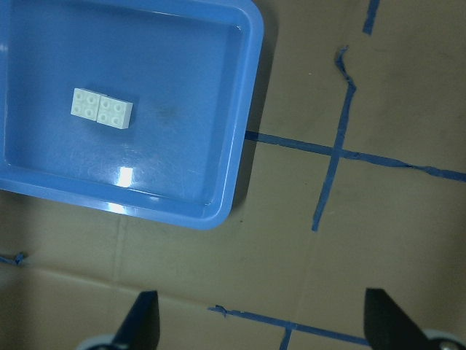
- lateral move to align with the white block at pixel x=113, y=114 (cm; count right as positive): -16
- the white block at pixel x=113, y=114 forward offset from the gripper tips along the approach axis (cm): 26
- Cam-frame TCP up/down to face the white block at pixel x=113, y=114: up
